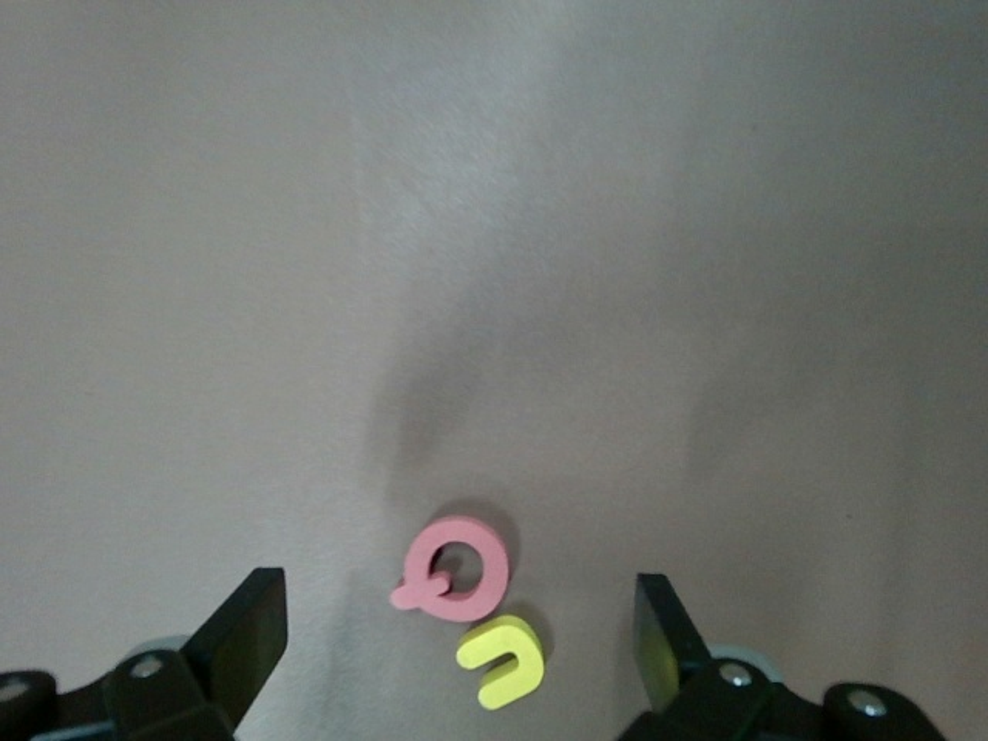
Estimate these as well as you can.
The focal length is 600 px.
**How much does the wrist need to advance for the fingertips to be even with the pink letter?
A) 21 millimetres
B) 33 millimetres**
A)

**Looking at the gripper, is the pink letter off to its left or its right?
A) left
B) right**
A)

